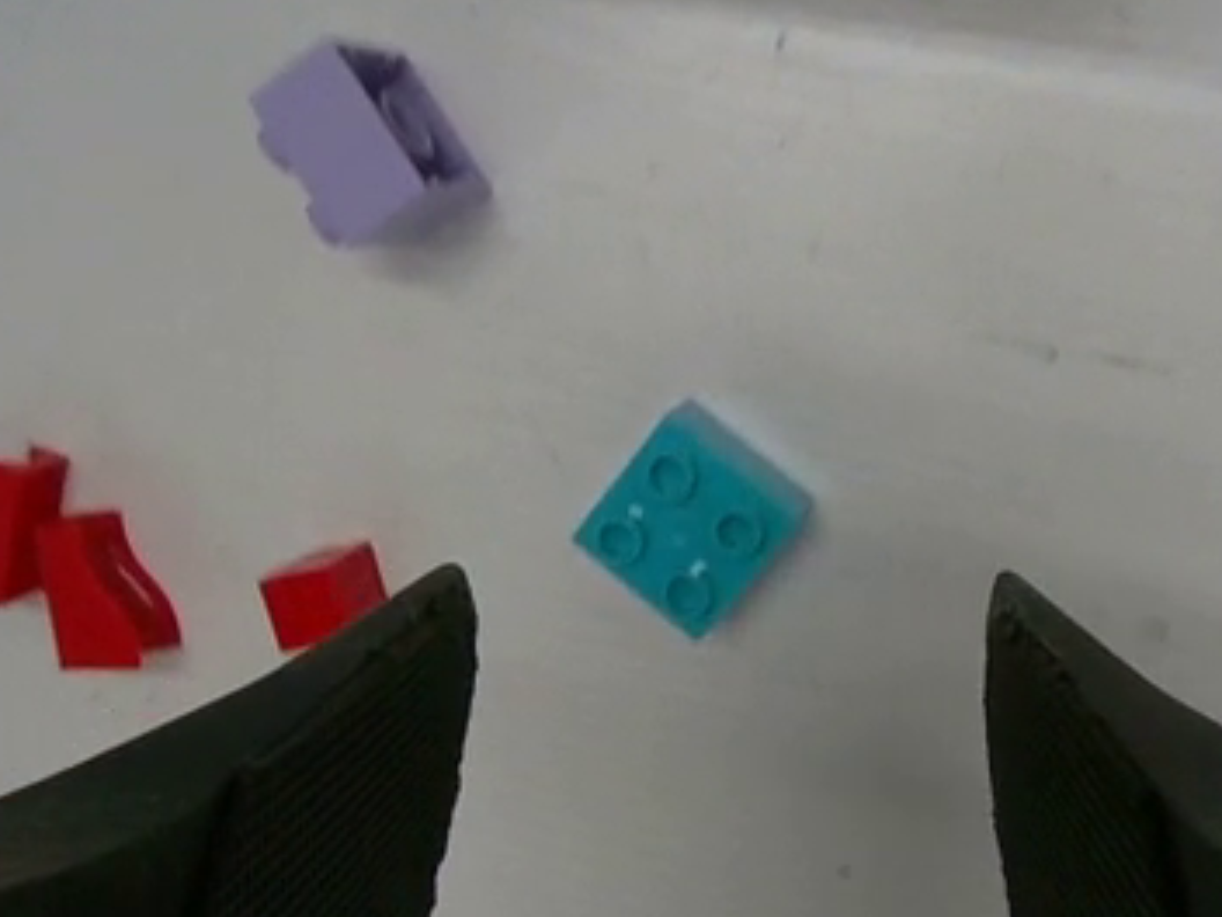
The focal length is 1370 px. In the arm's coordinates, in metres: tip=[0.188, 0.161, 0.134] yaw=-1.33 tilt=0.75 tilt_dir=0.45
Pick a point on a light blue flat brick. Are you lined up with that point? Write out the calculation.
Light blue flat brick: pixel (692, 519)
Spot straight below the gripper: (866, 446)
Error right in the picture ≈ -0.030 m
Error up in the picture ≈ -0.012 m
Picture right, in the arm's axes = (cos(yaw), sin(yaw)) = (cos(-1.33), sin(-1.33)) = (0.238, -0.971)
Picture up, in the arm's axes = (-sin(yaw), cos(yaw)) = (0.971, 0.238)
Move = error right · picture right + error up · picture up = -0.030 · (0.238, -0.971) + (-0.012) · (0.971, 0.238) = (-0.019, 0.026) m
New position = tip + move = (0.188, 0.161) + (-0.019, 0.026) = (0.169, 0.187) m
Distance to move = √((-0.019)² + 0.026²) = 0.032 m
Lined up (within 0.02 m)? 0.032 ≥ 0.02, so no
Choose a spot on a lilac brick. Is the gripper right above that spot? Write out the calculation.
Lilac brick: pixel (373, 144)
Spot straight below the gripper: (866, 446)
Error right in the picture ≈ -0.082 m
Error up in the picture ≈ 0.055 m
Picture right, in the arm's axes = (cos(yaw), sin(yaw)) = (cos(-1.33), sin(-1.33)) = (0.238, -0.971)
Picture up, in the arm's axes = (-sin(yaw), cos(yaw)) = (0.971, 0.238)
Move = error right · picture right + error up · picture up = -0.082 · (0.238, -0.971) + 0.055 · (0.971, 0.238) = (0.034, 0.093) m
New position = tip + move = (0.188, 0.161) + (0.034, 0.093) = (0.222, 0.254) m
Distance to move = √(0.034² + 0.093²) = 0.099 m
Lined up (within 0.02 m)? 0.099 ≥ 0.02, so no
